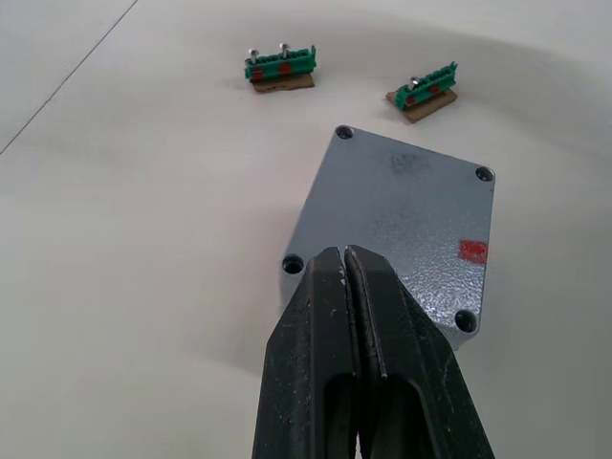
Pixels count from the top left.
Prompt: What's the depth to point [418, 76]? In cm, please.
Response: 25.4 centimetres

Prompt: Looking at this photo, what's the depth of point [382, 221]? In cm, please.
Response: 13.4 centimetres

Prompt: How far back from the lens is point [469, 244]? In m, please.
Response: 0.132 metres

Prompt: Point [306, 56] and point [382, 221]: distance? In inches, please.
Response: 5.8 inches

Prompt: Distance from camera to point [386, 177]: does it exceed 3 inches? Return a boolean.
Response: true

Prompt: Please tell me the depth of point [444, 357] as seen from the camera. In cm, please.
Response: 6.1 centimetres

